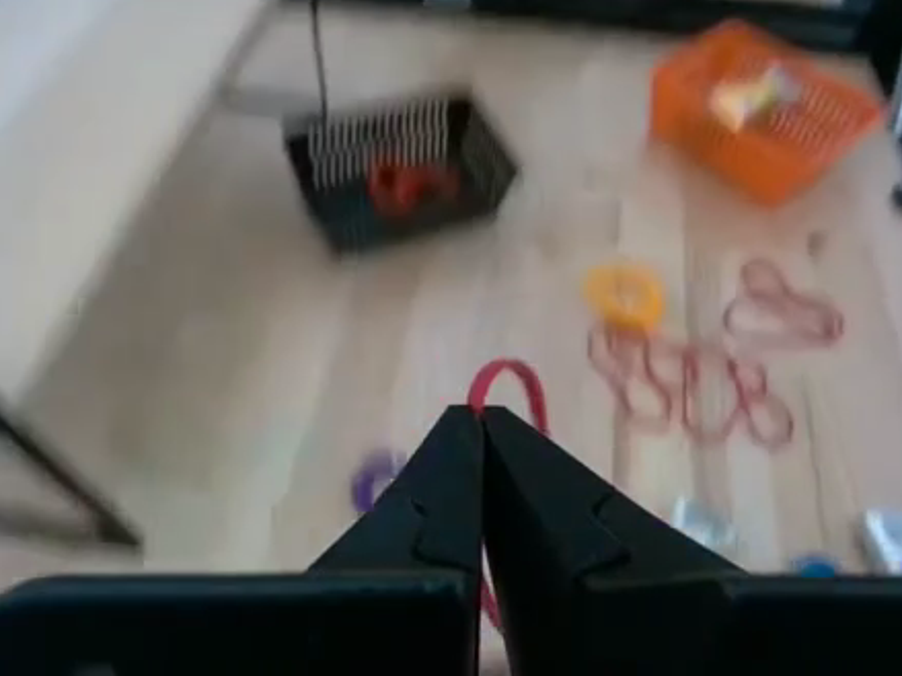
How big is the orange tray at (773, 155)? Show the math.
Physical span ≈ 15.5 cm
Edges: (671, 56), (834, 160)
Apparent span = √((834 - 671)² + (160 - 56)²) = 193 px
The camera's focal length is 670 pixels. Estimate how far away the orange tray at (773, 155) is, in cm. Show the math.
Distance = focal length · physical span / apparent span = 670 · 15.5 / 193 = 53.8 cm
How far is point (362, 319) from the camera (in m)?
0.463
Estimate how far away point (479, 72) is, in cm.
63.8
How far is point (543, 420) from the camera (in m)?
0.413
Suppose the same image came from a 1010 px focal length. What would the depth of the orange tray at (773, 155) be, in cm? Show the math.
Distance = focal length · physical span / apparent span = 1010 · 15.5 / 193 = 81.1 cm
